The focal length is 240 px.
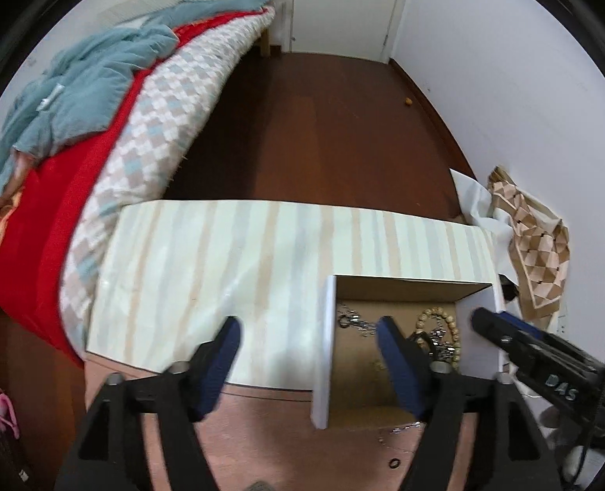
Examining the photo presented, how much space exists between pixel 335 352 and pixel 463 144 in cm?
125.0

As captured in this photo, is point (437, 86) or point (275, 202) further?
point (437, 86)

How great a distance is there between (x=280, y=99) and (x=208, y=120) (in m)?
0.412

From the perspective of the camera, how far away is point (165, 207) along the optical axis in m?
0.284

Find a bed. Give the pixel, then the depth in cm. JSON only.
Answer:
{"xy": [157, 126], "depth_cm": 34.6}

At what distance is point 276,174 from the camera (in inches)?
35.25

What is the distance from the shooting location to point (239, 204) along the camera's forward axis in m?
0.291

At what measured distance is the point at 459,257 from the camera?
0.279 meters

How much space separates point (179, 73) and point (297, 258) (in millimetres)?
563

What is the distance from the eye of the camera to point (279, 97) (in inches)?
45.76

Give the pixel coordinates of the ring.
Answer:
[395,464]

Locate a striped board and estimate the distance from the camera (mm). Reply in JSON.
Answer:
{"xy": [227, 264], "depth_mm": 254}

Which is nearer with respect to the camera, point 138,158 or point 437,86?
point 138,158

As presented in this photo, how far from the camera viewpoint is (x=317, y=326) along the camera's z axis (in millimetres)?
233

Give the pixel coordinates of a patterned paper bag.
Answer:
[540, 241]

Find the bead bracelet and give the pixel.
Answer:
(450, 327)

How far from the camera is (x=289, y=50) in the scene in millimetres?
1543

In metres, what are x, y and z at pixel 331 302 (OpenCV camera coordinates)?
(0.021, 0.042, 0.172)

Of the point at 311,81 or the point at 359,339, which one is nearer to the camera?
the point at 359,339

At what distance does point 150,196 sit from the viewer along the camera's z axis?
0.322 metres

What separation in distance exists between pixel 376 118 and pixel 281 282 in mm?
1225

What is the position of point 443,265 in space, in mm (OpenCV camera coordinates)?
(182, 24, 272)
